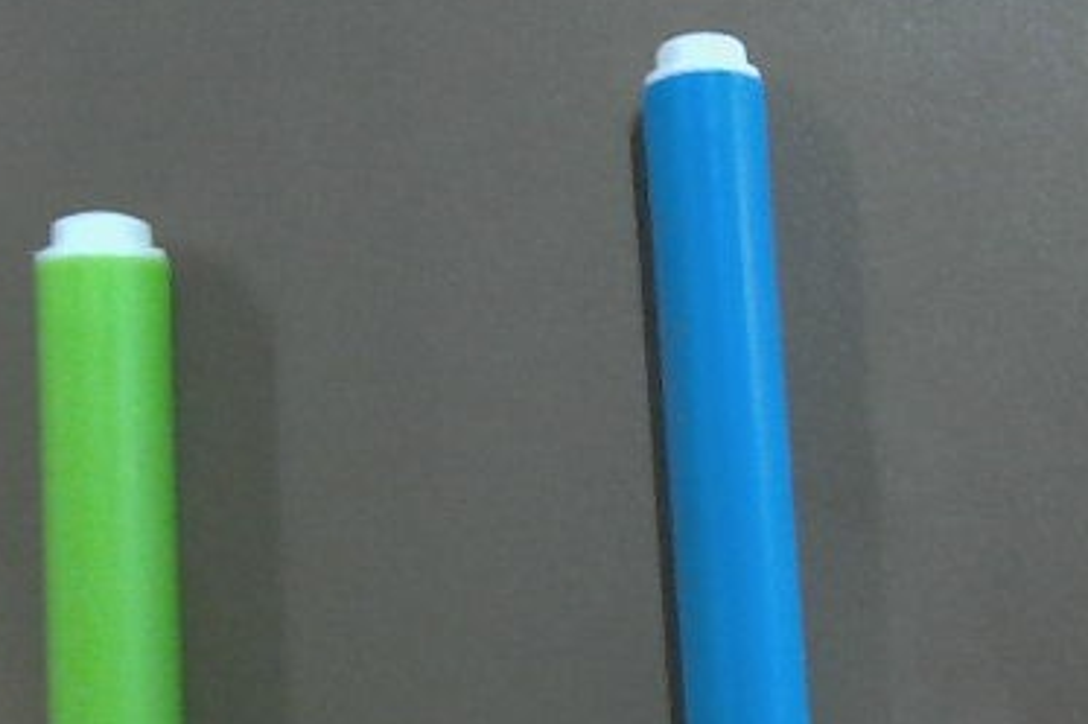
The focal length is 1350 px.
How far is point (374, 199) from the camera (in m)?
0.180
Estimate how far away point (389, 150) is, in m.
0.181
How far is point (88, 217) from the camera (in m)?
0.170
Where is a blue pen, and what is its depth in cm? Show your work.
Location: (704, 103)
Edges: (671, 515), (791, 507)
Apparent size = √((791 - 671)² + (515 - 507)²) = 120 px
Real size ≈ 1.5 cm
Distance = focal length × real size / apparent size = 1350 × 1.5 / 120 = 16.9 cm
